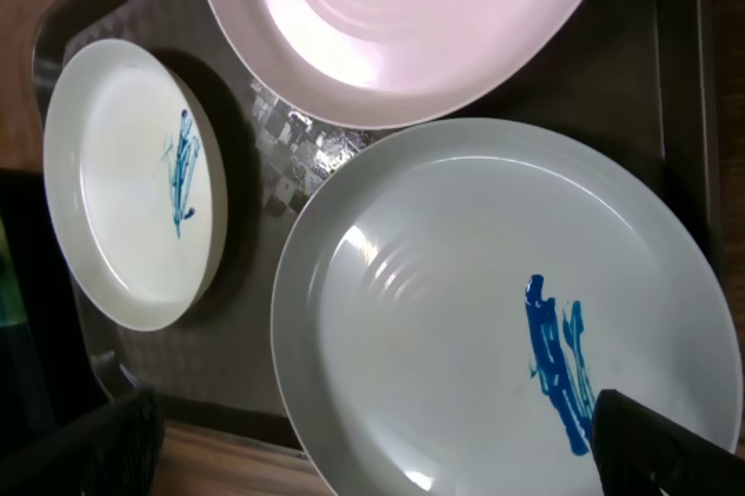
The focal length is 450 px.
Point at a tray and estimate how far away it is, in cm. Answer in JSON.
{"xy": [616, 87], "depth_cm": 15.8}
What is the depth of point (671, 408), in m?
0.16
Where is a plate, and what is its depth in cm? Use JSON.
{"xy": [495, 287], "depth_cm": 18.6}
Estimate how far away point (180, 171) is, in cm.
27.9
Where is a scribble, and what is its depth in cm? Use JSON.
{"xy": [571, 398], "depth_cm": 17.6}
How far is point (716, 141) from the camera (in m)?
0.14
